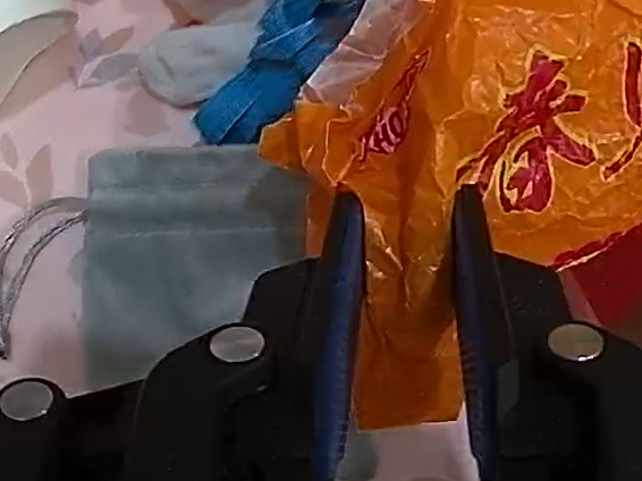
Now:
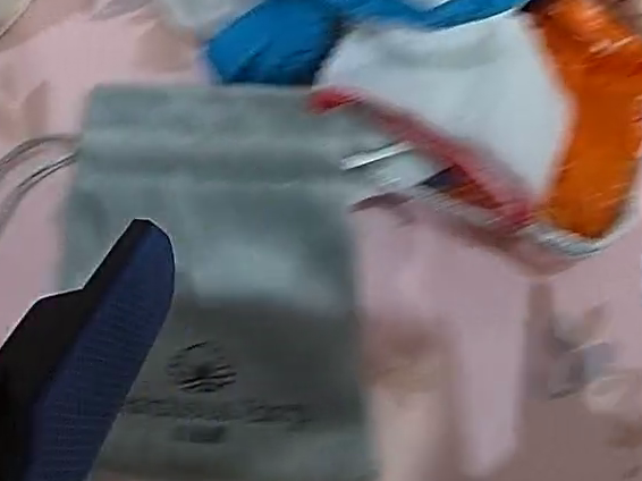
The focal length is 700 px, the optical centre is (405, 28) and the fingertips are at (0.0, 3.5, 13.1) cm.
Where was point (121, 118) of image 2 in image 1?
[128, 180]
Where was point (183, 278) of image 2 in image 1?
[193, 314]
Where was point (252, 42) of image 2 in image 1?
[237, 108]
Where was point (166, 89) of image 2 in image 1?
[163, 151]
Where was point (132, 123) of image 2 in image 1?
[137, 184]
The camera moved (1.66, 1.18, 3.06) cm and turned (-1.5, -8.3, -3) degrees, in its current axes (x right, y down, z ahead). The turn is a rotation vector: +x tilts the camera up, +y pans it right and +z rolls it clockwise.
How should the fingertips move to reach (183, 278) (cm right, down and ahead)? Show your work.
Match in image 1: (193, 314)
Lens distortion: large, but it has little effect on this depth
Without the rotation = (193, 314) rotated by (1.5, 8.3, 3) degrees = (288, 275)
Disparity in x = 288 - 183 = 105 px
Pixels from centre = 288 - 405 = -117 px
Depth = (focal length * move right - pixels from centre * move ahead) / disparity = (700 * 1.66 - (-117) * 3.06) / 105 = (1162 - (-358.02)) / 105 = 1520.02 / 105 = 14.5 cm
Right of the camera ≈ -5.0 cm
Down from the camera ≈ 5.6 cm
From the fingertips = (right, down, depth) - fingertips = (-5.0, 5.6, 14.5) - (0.0, 3.5, 13.1) = (-5.0, 2.1, 1.4) cm
Between the fingers? no
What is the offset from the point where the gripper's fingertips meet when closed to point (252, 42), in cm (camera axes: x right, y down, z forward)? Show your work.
Match in image 1: (237, 108)
Lens distortion: small
Without the rotation = (237, 108) rotated by (1.5, 8.3, 3) degrees = (338, 82)
Disparity in x = 338 - 252 = 86 px
Pixels from centre = 338 - 405 = -67 px
Depth = (focal length * move right - pixels from centre * move ahead) / disparity = (700 * 1.66 - (-67) * 3.06) / 86 = (1162 - (-205.02)) / 86 = 1367.02 / 86 = 15.9 cm
Right of the camera = (x - centre x) * depth / focal length = (252 - 405) * 15.9 / 700 = -3.5 cm
Down from the camera = (y - centre y) * depth / focal length = (42 - 28) * 15.9 / 700 = 0.3 cm
From the fingertips = (right, down, depth) - fingertips = (-3.5, 0.3, 15.9) - (0.0, 3.5, 13.1) = (-3.5, -3.2, 2.8) cm
Between the fingers? no
